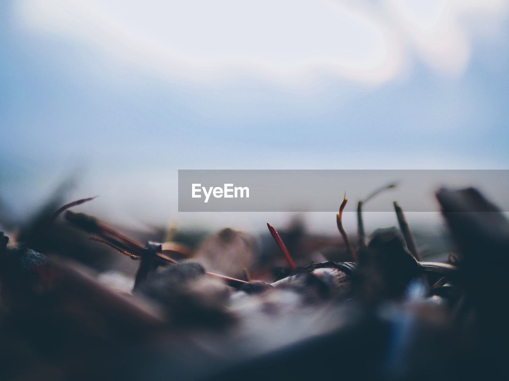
Operator: Between the spot at <68, 326> and the brown twig at <127, 242>, how far is it in inches?
Robot: Estimated: 1.1 in.
Operator: distance camera the brown twig at <127, 242>
Report lengths in inches.
Robot: 3.2 in or so.
Operator: how far away is the spot at <370, 281> from the camera in this shot
Report lengths in inches.
Robot: It's roughly 2.6 in from the lens.
